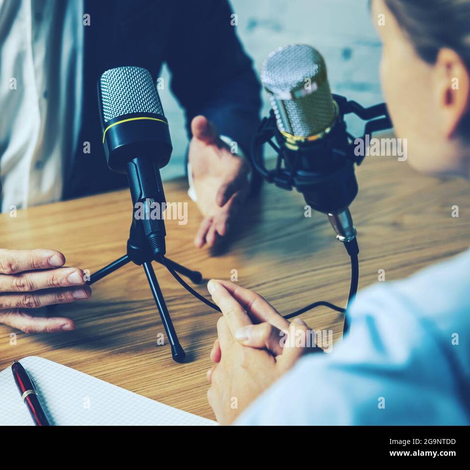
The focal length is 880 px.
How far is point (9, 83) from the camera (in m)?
1.071
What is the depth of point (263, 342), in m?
0.681
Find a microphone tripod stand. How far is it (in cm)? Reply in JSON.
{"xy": [146, 259], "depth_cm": 80.5}
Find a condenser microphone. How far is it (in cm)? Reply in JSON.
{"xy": [314, 144], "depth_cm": 68.3}
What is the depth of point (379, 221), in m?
0.952
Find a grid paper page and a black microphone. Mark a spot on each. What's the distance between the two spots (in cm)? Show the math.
Grid paper page: at (55, 401), depth ≈ 68.7 cm
Black microphone: at (137, 142), depth ≈ 72.9 cm
Difference in the image plane ≈ 21.6 cm
Depth difference = 72.9 − 68.7 = 4.2 cm
Total distance = √(difference in the image plane² + depth difference²) = √(21.6² + 4.2²) = 22.0 cm
